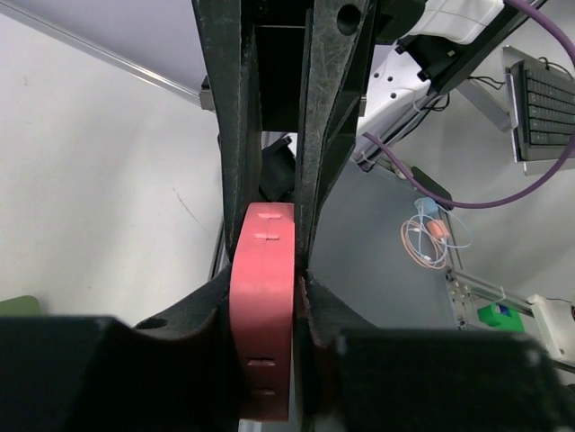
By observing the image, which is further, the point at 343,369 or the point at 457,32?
the point at 457,32

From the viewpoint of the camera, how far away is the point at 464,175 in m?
1.015

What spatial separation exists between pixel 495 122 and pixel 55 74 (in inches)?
32.09

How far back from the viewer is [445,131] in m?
0.903

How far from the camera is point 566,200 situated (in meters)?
1.115

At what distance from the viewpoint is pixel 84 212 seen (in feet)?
1.496

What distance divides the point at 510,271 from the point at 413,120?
110.4 cm

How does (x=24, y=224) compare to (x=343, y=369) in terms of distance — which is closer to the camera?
(x=343, y=369)

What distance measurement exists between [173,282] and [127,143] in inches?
9.37

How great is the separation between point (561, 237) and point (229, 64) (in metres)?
1.558

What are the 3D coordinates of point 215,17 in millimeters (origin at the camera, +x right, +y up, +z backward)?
(-22, 63, -110)

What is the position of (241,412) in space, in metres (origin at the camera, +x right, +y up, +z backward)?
(-0.013, -0.056, -0.100)

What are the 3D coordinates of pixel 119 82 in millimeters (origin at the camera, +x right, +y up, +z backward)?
(-291, 236, -607)

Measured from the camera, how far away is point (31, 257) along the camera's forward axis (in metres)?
0.399

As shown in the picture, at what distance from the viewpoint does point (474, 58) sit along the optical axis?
415 millimetres

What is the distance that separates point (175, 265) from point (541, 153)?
57.7 cm

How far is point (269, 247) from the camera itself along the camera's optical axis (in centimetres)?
10.6

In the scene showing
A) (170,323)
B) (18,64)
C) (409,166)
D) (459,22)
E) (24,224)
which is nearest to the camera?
(170,323)

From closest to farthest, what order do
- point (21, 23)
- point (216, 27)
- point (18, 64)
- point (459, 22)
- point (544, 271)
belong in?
point (216, 27) → point (459, 22) → point (18, 64) → point (21, 23) → point (544, 271)

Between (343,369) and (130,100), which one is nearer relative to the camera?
(343,369)

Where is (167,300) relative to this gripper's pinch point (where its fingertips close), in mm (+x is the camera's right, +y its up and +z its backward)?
(-147, -87, -302)

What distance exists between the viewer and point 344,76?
0.113 meters

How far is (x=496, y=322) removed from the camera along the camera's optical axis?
30.51 inches

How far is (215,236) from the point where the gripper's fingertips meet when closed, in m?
0.402

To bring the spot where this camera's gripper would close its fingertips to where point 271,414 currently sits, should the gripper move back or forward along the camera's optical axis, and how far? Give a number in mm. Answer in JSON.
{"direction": "back", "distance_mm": 44}

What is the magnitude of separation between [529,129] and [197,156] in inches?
20.60

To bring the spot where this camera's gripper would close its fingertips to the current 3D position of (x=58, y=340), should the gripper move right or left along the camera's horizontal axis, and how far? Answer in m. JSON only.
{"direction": "left", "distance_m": 0.016}
